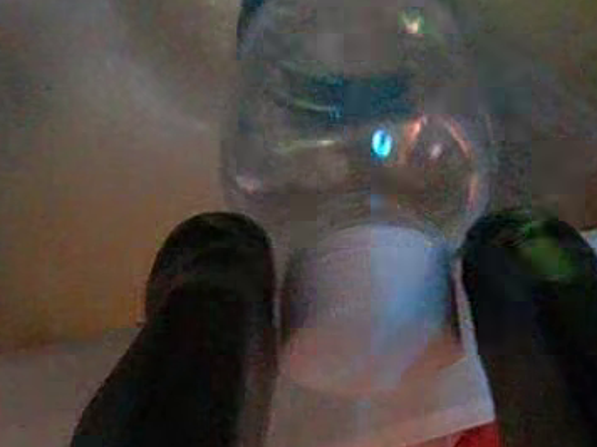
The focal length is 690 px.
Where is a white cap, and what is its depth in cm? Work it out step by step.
Position in the image: (371, 322)
Endpoints: (283, 319), (453, 300)
Size in the image = √((453 - 283)² + (319 - 300)²) = 171 px
Real size ≈ 2.4 cm
Depth = focal length · real size / size in the image = 690 · 2.4 / 171 = 9.7 cm
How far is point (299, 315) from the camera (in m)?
0.10
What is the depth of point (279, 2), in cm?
15.0
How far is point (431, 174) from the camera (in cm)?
12.2
